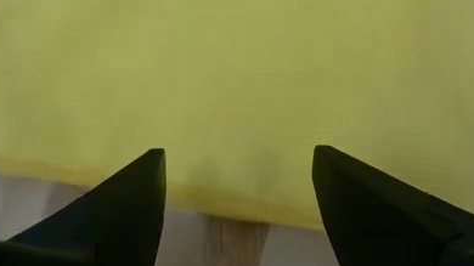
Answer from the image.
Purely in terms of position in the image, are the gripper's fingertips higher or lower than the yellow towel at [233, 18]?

lower

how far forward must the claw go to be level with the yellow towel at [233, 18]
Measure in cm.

approx. 5.2 centimetres

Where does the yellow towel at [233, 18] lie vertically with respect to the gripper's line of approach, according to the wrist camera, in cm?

up 3.3 centimetres

